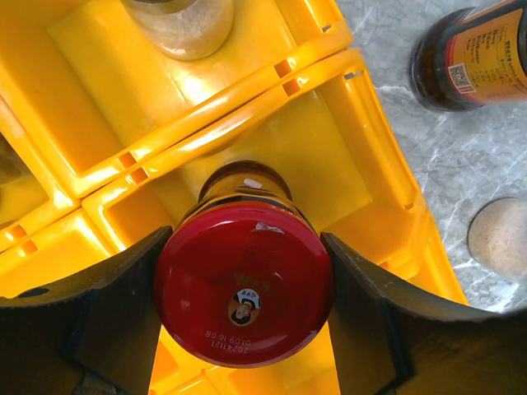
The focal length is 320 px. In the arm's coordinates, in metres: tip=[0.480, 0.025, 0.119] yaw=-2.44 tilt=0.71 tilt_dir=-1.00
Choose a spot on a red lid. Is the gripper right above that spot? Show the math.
Red lid: pixel (244, 273)
Where the gripper would land: (249, 237)
Offset right in the image ~ -0.005 m
Offset up in the image ~ 0.002 m
Image right, in the arm's axes = (cos(yaw), sin(yaw)) = (cos(-2.44), sin(-2.44)) = (-0.764, -0.645)
Image up, in the arm's axes = (-sin(yaw), cos(yaw)) = (0.645, -0.764)
Move = offset right * image right + offset up * image up = -0.005 * (-0.764, -0.645) + 0.002 * (0.645, -0.764) = (0.005, 0.002) m
Target = tip + move = (0.480, 0.025) + (0.005, 0.002) = (0.485, 0.027) m
Distance to move = sqrt(0.005**2 + 0.002**2) = 0.005 m
Lined up (within 0.02 m)? 0.005 < 0.02, so yes
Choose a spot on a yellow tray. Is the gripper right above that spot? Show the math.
Yellow tray: pixel (101, 102)
Where the gripper would land: (249, 237)
Offset right in the image ~ -0.097 m
Offset up in the image ~ 0.071 m
Image right, in the arm's axes = (cos(yaw), sin(yaw)) = (cos(-2.44), sin(-2.44)) = (-0.764, -0.645)
Image up, in the arm's axes = (-sin(yaw), cos(yaw)) = (0.645, -0.764)
Move = offset right * image right + offset up * image up = -0.097 * (-0.764, -0.645) + 0.071 * (0.645, -0.764) = (0.120, 0.008) m
Target = tip + move = (0.480, 0.025) + (0.120, 0.008) = (0.600, 0.033) m
Distance to move = sqrt(0.120**2 + 0.008**2) = 0.120 m
Lined up (within 0.02 m)? 0.120 >= 0.02, so no
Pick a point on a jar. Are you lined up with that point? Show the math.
Jar: pixel (187, 29)
Where the gripper would land: (249, 237)
Offset right in the image ~ -0.031 m
Offset up in the image ~ 0.102 m
Image right, in the arm's axes = (cos(yaw), sin(yaw)) = (cos(-2.44), sin(-2.44)) = (-0.764, -0.645)
Image up, in the arm's axes = (-sin(yaw), cos(yaw)) = (0.645, -0.764)
Move = offset right * image right + offset up * image up = -0.031 * (-0.764, -0.645) + 0.102 * (0.645, -0.764) = (0.089, -0.058) m
Target = tip + move = (0.480, 0.025) + (0.089, -0.058) = (0.569, -0.033) m
Distance to move = sqrt(0.089**2 + (-0.058)**2) = 0.106 m
Lined up (within 0.02 m)? 0.106 >= 0.02, so no
